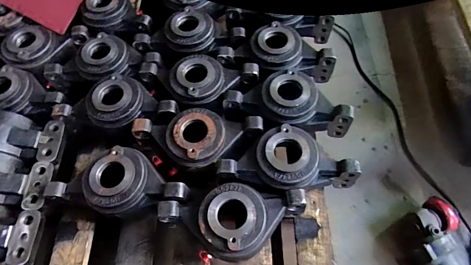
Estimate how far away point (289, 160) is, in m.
0.494
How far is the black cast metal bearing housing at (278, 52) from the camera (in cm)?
64.7
